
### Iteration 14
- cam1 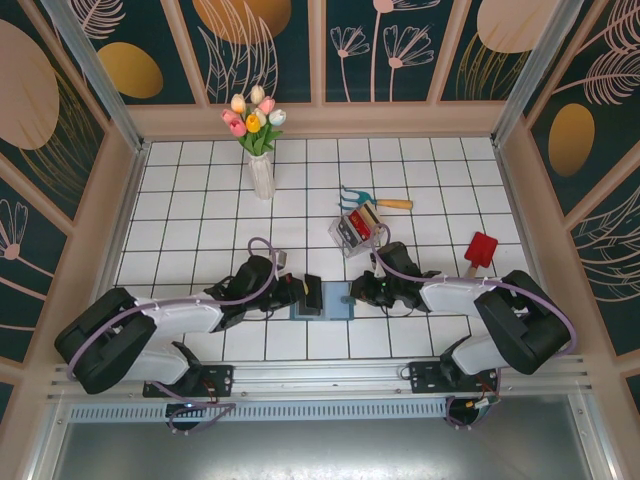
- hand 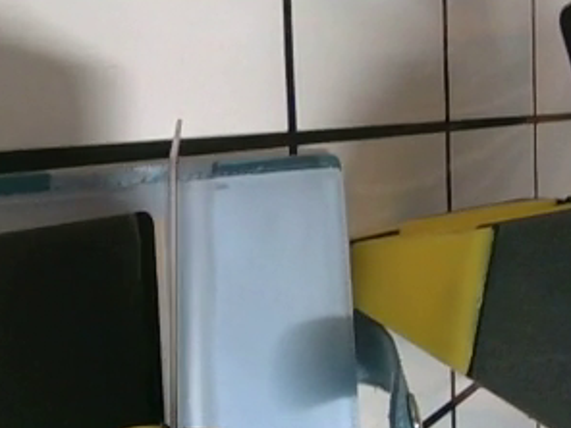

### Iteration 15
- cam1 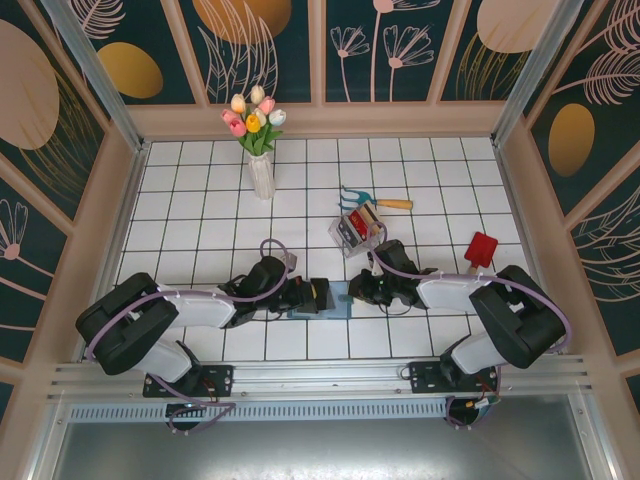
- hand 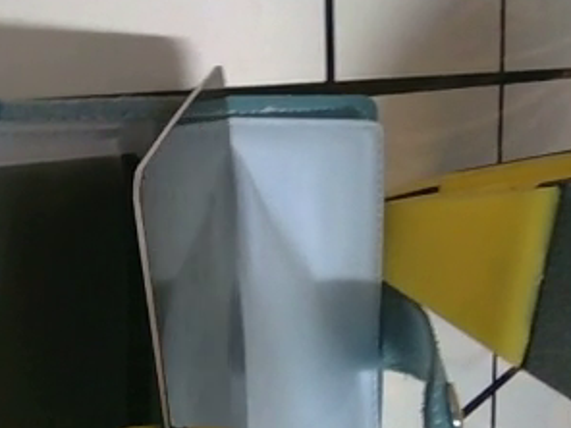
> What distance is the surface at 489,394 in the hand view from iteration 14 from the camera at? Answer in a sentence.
That's 0.321 meters.
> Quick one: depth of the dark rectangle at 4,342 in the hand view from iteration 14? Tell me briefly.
About 0.107 meters.
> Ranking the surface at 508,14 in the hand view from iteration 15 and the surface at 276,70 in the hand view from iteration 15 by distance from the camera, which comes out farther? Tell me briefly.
the surface at 508,14 in the hand view from iteration 15
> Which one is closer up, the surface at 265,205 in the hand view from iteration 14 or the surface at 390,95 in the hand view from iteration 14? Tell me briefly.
the surface at 265,205 in the hand view from iteration 14
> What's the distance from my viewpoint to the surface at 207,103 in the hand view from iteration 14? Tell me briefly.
Roughly 0.167 meters from the viewpoint.
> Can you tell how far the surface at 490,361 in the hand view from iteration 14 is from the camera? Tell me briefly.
Estimated at 0.185 meters.
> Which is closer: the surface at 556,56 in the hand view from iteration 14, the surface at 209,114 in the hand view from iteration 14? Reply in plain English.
Should be the surface at 209,114 in the hand view from iteration 14.
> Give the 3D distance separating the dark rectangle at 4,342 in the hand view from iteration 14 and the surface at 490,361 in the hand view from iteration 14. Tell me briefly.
Best guess: 0.118 meters.
